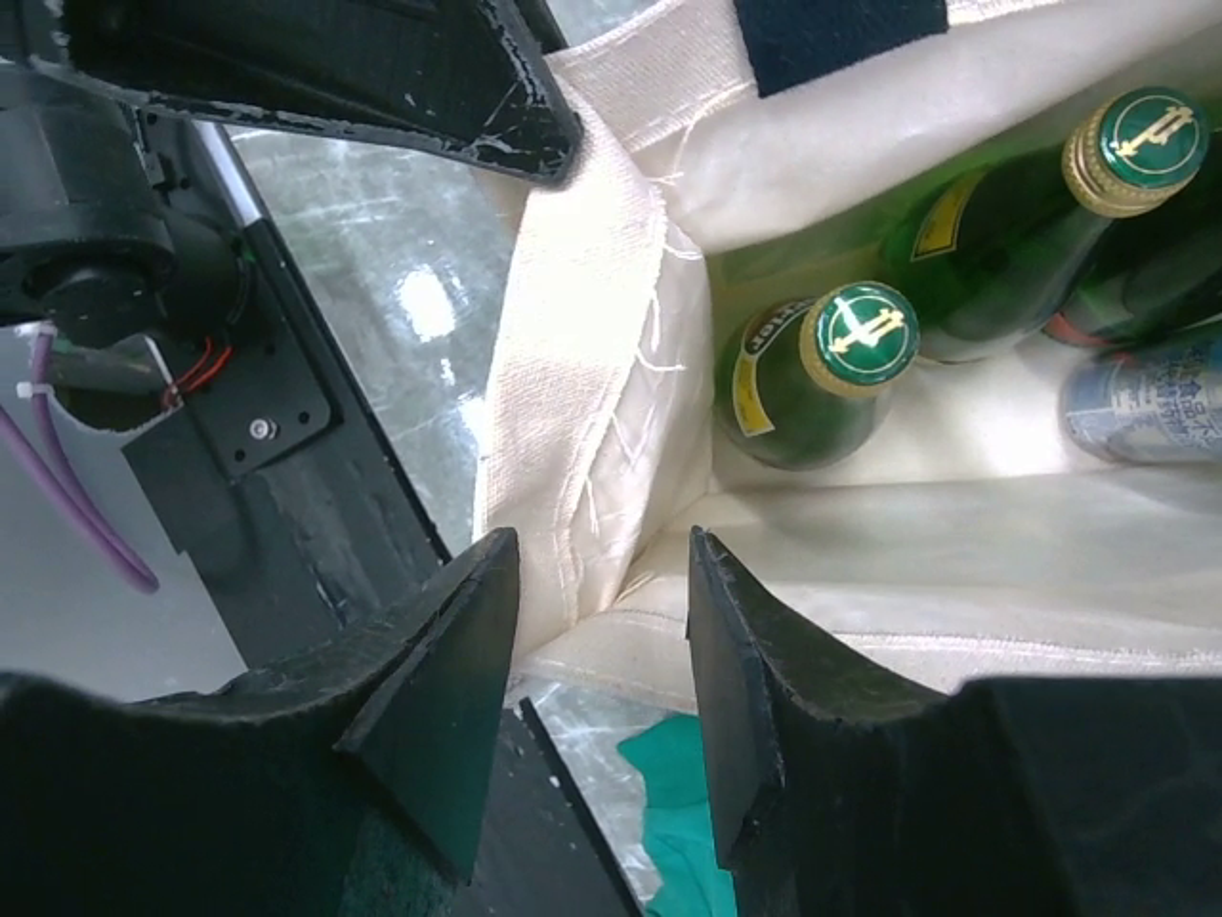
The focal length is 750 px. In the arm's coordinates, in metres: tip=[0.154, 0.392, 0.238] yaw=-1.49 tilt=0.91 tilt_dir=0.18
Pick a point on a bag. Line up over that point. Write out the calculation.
Bag: pixel (957, 486)
Spot straight below the gripper: (617, 536)
Offset right in the picture ≈ 0.132 m
Offset up in the picture ≈ 0.010 m
Picture right, in the arm's axes = (cos(yaw), sin(yaw)) = (cos(-1.49), sin(-1.49)) = (0.081, -0.997)
Picture up, in the arm's axes = (-sin(yaw), cos(yaw)) = (0.997, 0.081)
Move = offset right × picture right + offset up × picture up = 0.132 × (0.081, -0.997) + 0.010 × (0.997, 0.081) = (0.021, -0.131) m
Goal = tip + move = (0.154, 0.392) + (0.021, -0.131) = (0.175, 0.261) m
Length of the move = √(0.021² + (-0.131)²) = 0.133 m
Lined up before the move (within 0.02 m)? 0.133 ≥ 0.02, so no
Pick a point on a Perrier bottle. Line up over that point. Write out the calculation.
Perrier bottle: pixel (986, 258)
Spot straight below the gripper: (617, 536)
Offset right in the picture ≈ 0.108 m
Offset up in the picture ≈ 0.086 m
Picture right, in the arm's axes = (cos(yaw), sin(yaw)) = (cos(-1.49), sin(-1.49)) = (0.081, -0.997)
Picture up, in the arm's axes = (-sin(yaw), cos(yaw)) = (0.997, 0.081)
Move = offset right × picture right + offset up × picture up = 0.108 × (0.081, -0.997) + 0.086 × (0.997, 0.081) = (0.094, -0.101) m
Goal = tip + move = (0.154, 0.392) + (0.094, -0.101) = (0.248, 0.291) m
Length of the move = √(0.094² + (-0.101)²) = 0.138 m
Lined up before the move (within 0.02 m)? 0.138 ≥ 0.02, so no
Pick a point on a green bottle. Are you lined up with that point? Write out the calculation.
Green bottle: pixel (787, 419)
Spot straight below the gripper: (617, 536)
Offset right in the picture ≈ 0.045 m
Offset up in the picture ≈ 0.033 m
Picture right, in the arm's axes = (cos(yaw), sin(yaw)) = (cos(-1.49), sin(-1.49)) = (0.081, -0.997)
Picture up, in the arm's axes = (-sin(yaw), cos(yaw)) = (0.997, 0.081)
Move = offset right × picture right + offset up × picture up = 0.045 × (0.081, -0.997) + 0.033 × (0.997, 0.081) = (0.037, -0.042) m
Goal = tip + move = (0.154, 0.392) + (0.037, -0.042) = (0.191, 0.350) m
Length of the move = √(0.037² + (-0.042)²) = 0.056 m
Lined up (within 0.02 m)? 0.056 ≥ 0.02, so no
